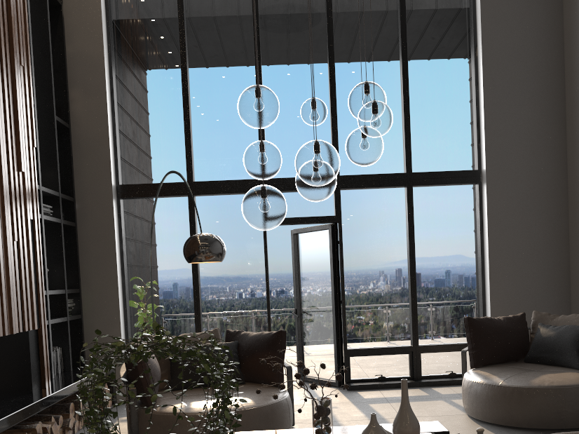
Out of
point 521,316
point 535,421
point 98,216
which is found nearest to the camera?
point 535,421

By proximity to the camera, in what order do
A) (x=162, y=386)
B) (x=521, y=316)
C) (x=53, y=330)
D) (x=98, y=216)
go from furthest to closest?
(x=98, y=216) → (x=53, y=330) → (x=521, y=316) → (x=162, y=386)

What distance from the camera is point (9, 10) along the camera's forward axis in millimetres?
5435

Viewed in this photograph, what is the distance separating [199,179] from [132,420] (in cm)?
344

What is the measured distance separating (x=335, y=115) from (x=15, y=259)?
12.9 feet

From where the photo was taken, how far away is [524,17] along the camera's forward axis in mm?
7341

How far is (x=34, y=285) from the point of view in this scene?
5.41 m

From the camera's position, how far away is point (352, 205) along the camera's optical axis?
7.40 meters

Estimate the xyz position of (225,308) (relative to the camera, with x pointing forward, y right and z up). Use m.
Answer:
(7.28, -0.77, -1.09)

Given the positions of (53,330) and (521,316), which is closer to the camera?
(521,316)

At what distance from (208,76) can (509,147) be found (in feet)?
11.8

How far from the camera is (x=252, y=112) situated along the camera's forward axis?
3.51m

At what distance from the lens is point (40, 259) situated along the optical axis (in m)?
5.57

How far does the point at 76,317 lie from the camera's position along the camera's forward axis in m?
6.78

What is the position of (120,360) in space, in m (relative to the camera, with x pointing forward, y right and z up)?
(1.38, -0.39, -0.33)

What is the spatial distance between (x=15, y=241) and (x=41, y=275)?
563 millimetres

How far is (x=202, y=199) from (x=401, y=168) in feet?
7.84

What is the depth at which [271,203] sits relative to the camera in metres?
3.17

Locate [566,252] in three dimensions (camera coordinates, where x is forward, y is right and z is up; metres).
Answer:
(7.08, 3.23, -0.41)

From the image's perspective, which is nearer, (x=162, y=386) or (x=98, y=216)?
(x=162, y=386)

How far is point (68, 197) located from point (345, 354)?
3.59 meters

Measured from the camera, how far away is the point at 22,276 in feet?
16.8

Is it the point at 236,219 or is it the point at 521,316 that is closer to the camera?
the point at 521,316
